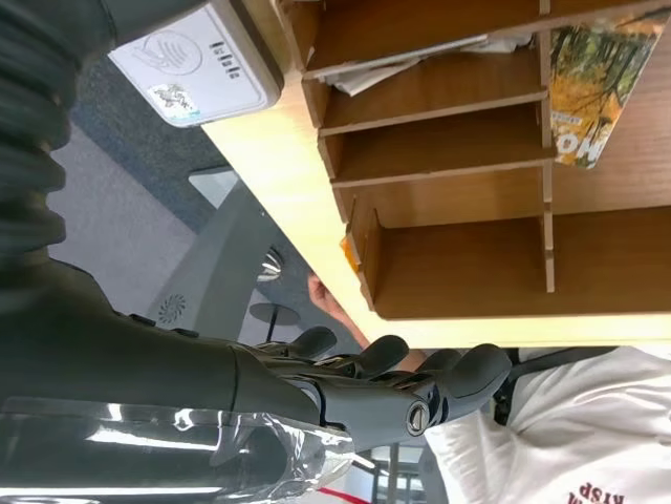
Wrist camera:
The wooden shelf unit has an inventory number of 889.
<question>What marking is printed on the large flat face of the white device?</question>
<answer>It bears a circular outline containing a hand and curved wave lines.</answer>
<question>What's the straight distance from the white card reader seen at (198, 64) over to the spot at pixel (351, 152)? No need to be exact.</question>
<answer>Approx. 4 in.</answer>
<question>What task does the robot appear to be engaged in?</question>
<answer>The robot appears to be reaching its hand out beside a wooden shelf unit, although the exact goal is not clear.</answer>
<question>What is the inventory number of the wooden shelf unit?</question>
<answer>889</answer>
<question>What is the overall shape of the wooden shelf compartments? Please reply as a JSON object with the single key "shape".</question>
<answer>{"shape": "rectangular"}</answer>
